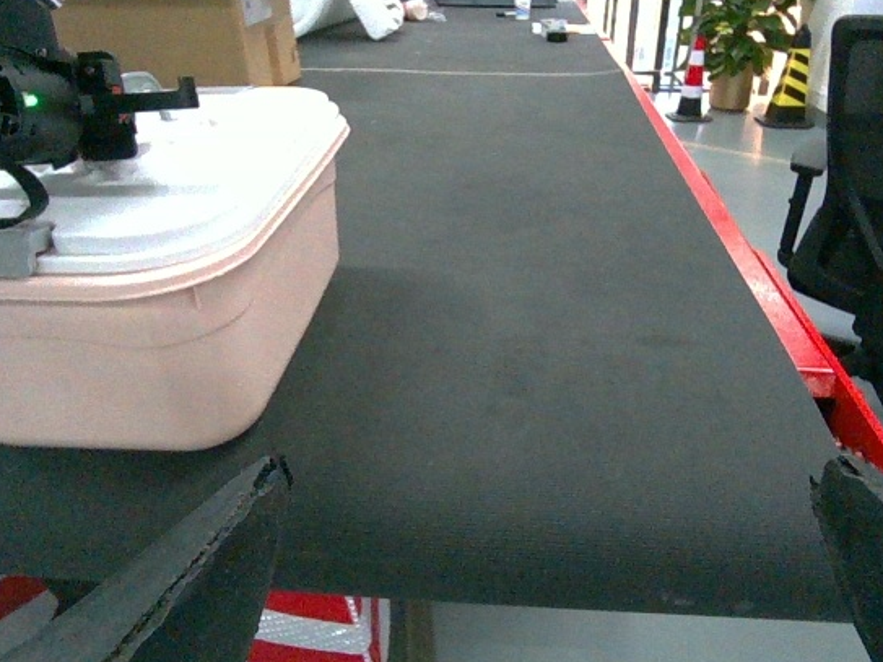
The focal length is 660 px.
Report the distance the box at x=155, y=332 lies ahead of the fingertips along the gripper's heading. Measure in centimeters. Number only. 22.1
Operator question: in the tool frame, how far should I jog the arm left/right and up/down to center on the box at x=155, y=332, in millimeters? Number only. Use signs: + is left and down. +188, +106
